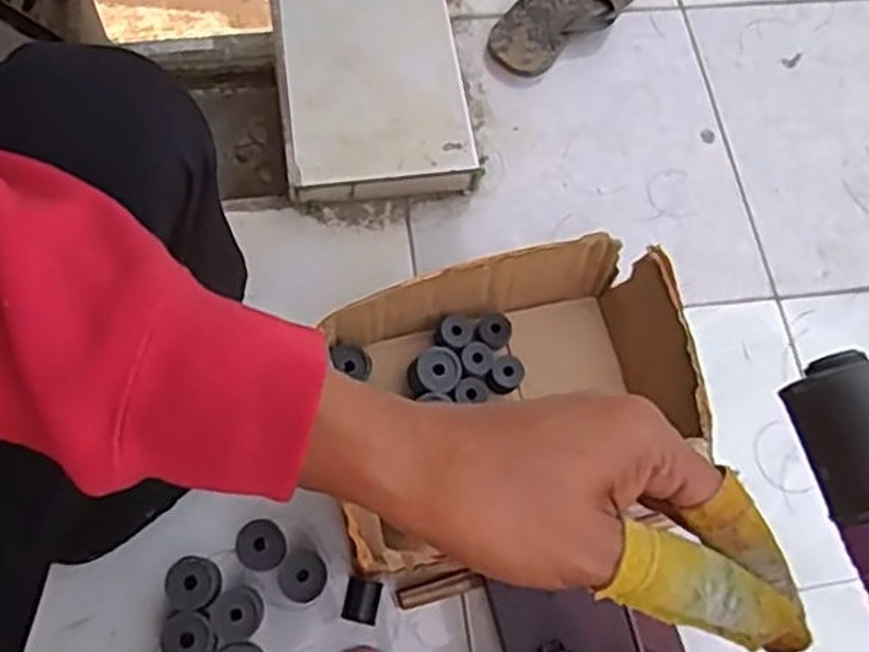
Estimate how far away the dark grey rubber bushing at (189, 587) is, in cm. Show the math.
Endpoints: (164, 583), (222, 583)
Actual size ≈ 5.3 cm
Size in pixels = 222 - 164 = 58 px
Focal length ≈ 820 px
Distance from the camera = focal length × actual size / size in pixels = 820 × 5.3 / 58 = 74.9 cm
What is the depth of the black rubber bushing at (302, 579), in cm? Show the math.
Endpoints: (302, 548), (302, 604)
Actual size ≈ 5.2 cm
Size in pixels = 604 - 548 = 56 px
Distance from the camera = focal length × actual size / size in pixels = 820 × 5.2 / 56 = 76.1 cm
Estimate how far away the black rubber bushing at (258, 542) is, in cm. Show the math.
Endpoints: (261, 519), (261, 572)
Actual size ≈ 5.0 cm
Size in pixels = 572 - 519 = 53 px
Distance from the camera = focal length × actual size / size in pixels = 820 × 5.0 / 53 = 77.4 cm
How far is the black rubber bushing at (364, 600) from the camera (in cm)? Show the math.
Endpoints: (367, 577), (357, 624)
Actual size ≈ 4.4 cm
Size in pixels = √((367 - 357)² + (624 - 577)²) = 48 px
Distance from the camera = focal length × actual size / size in pixels = 820 × 4.4 / 48 = 75.2 cm
